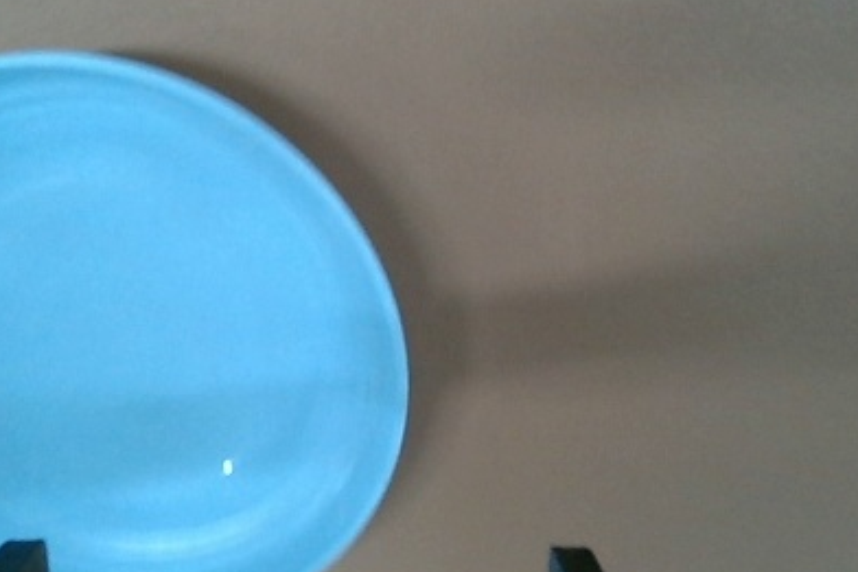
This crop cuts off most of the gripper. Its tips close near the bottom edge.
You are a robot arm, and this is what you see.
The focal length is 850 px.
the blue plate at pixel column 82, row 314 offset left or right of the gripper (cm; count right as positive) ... -7.9
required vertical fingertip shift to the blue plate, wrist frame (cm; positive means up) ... 2.9
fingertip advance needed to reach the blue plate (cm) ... 11.4
